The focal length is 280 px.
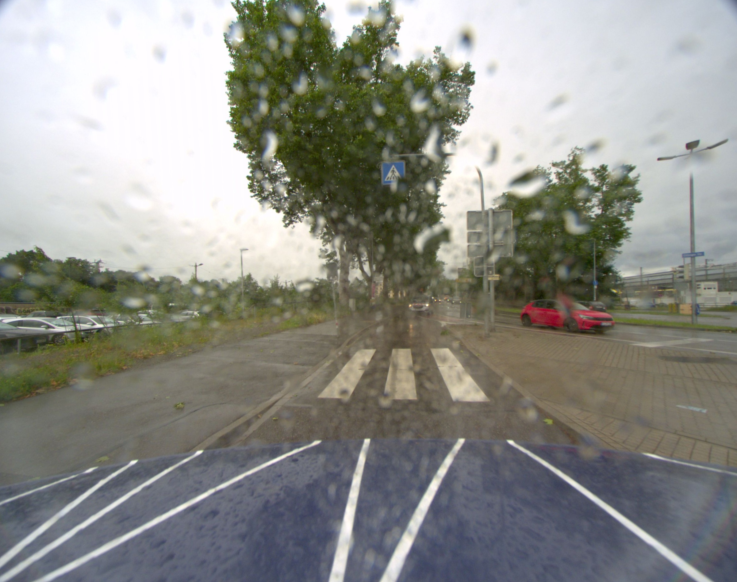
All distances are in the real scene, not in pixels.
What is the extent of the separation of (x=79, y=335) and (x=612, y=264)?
5435 centimetres

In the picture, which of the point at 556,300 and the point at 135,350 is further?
the point at 556,300

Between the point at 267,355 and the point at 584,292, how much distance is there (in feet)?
153

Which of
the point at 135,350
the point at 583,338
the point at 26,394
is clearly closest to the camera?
the point at 26,394

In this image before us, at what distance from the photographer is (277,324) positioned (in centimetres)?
1571

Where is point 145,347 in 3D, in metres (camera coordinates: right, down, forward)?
(-6.42, 1.63, 7.96)

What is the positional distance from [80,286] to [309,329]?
1400 centimetres

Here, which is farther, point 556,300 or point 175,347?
point 556,300

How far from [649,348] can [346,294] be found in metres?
20.4

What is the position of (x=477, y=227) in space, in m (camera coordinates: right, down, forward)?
(4.18, -2.42, 10.85)

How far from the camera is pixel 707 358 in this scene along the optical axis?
623 cm

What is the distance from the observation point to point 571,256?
3703cm

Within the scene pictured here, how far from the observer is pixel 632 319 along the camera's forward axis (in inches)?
642

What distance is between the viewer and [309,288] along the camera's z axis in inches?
1168

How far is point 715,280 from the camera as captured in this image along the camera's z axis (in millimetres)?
61751

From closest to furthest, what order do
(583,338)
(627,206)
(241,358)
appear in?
(241,358) < (583,338) < (627,206)

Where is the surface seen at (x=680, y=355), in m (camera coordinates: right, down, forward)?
(7.19, 1.50, 6.44)

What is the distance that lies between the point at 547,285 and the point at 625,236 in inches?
517

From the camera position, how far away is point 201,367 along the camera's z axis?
6.33 m

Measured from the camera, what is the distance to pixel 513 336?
367 inches

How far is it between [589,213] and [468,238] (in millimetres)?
36595

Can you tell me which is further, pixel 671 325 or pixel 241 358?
pixel 671 325

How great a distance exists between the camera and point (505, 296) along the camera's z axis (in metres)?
71.6
